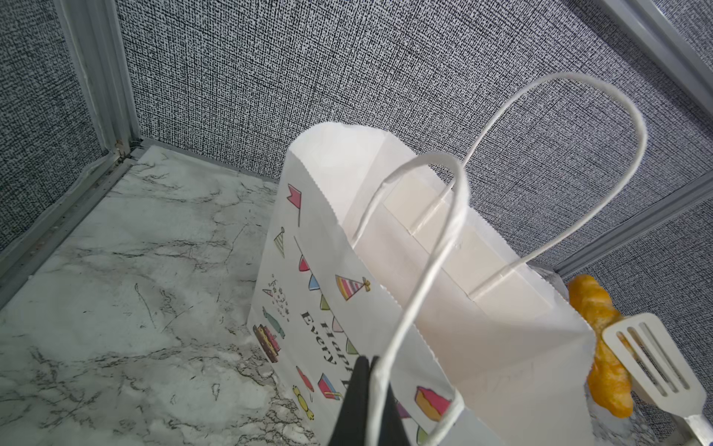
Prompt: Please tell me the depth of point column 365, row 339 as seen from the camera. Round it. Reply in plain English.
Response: In this image, the depth of point column 365, row 339 is roughly 0.13 m.

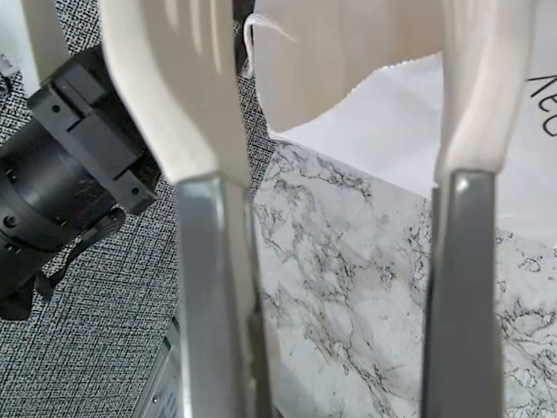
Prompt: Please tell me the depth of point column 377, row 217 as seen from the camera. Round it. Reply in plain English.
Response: In this image, the depth of point column 377, row 217 is roughly 0.50 m.

